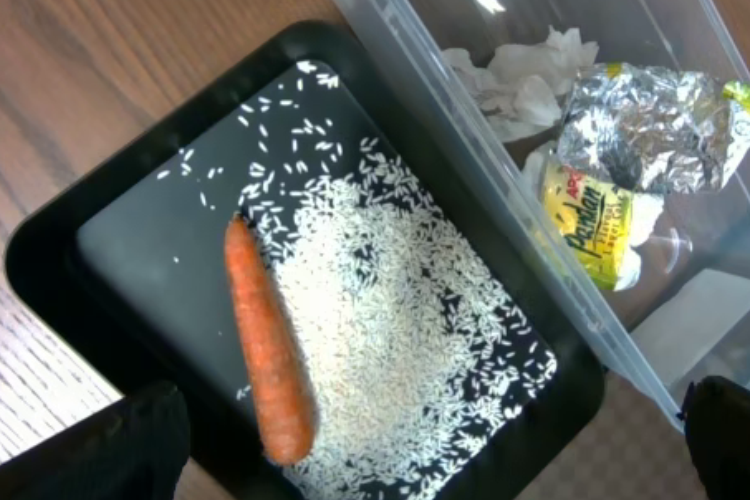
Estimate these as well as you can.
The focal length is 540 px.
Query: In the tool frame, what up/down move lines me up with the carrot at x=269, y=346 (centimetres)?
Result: down by 10.6 centimeters
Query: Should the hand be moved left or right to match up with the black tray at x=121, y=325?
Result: left
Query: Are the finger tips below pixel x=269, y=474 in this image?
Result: no
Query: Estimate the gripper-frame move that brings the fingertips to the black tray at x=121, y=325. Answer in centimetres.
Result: left by 15.8 centimeters; down by 9.7 centimeters; forward by 14.9 centimeters
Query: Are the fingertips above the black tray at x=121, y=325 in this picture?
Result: no
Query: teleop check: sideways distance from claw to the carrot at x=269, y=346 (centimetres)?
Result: left by 8.3 centimeters
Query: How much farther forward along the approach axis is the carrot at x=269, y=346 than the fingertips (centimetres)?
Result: 14.5 centimeters
